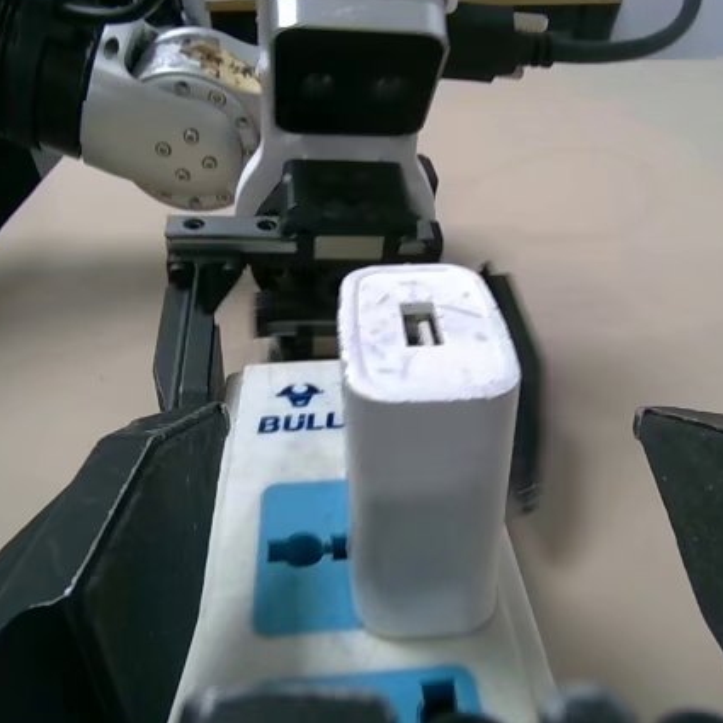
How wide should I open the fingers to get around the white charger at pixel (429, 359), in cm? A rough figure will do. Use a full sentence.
The estimated width of the white charger at pixel (429, 359) is 2 cm.
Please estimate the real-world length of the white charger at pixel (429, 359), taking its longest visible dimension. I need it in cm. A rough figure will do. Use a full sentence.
A ruler laid along the white charger at pixel (429, 359) would read about 6 cm.
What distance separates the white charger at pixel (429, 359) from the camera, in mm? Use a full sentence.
The white charger at pixel (429, 359) has a depth from the camera of 93 mm.
